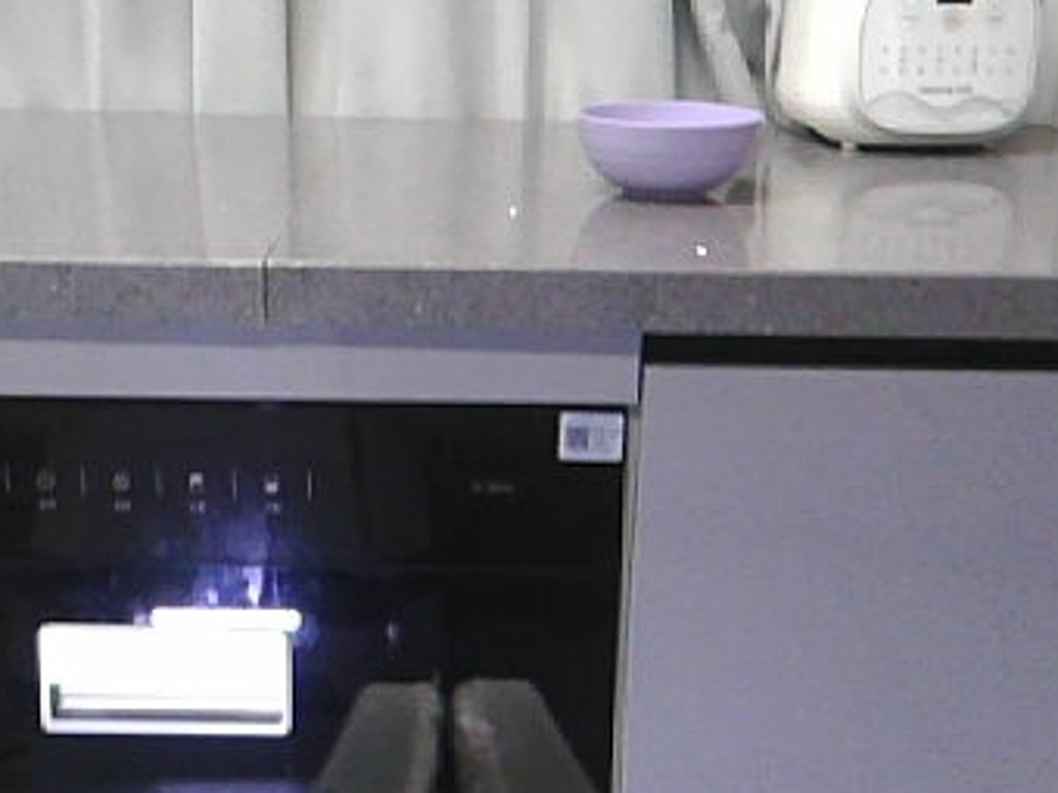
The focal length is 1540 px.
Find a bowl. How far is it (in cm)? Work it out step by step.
Pixel: (658, 147)
Endpoints: (586, 149), (748, 149)
Span in the image = 748 - 586 = 162 px
True span ≈ 11.3 cm
Distance from the camera = focal length · true span / span in the image = 1540 · 11.3 / 162 = 107.4 cm
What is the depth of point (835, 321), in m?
0.913
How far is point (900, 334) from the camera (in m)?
0.918
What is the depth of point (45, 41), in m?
1.507
